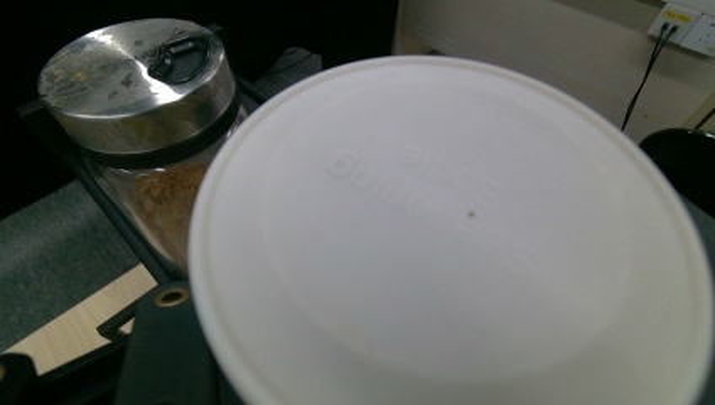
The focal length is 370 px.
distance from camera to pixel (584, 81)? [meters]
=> 1.473 m
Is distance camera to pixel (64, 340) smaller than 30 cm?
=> No
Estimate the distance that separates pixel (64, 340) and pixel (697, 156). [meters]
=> 1.064 m
